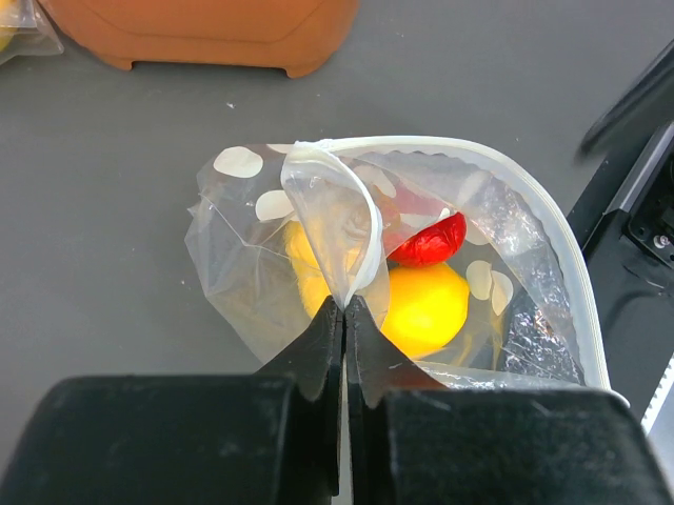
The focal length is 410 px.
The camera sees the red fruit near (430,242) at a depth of 0.26 metres.
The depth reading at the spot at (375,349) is 0.10 metres.
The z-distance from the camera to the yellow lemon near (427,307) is 0.28 metres.
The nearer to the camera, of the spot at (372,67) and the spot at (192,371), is the spot at (192,371).
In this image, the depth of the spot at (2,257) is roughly 0.30 metres.
